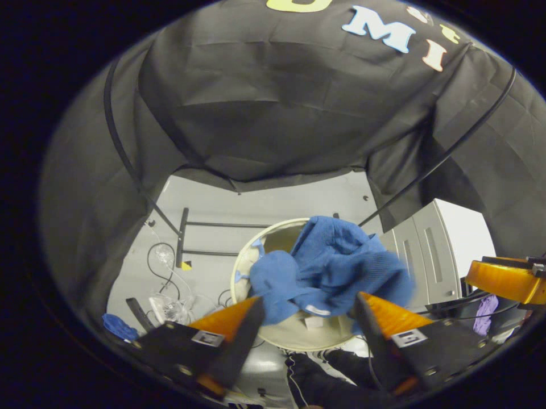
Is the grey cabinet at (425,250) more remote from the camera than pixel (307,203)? No.
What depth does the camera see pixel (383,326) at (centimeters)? 6.8
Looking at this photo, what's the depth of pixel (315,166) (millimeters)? 1051
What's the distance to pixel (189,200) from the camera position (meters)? 0.913
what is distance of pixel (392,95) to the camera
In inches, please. 23.9
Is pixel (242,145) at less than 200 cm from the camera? Yes.
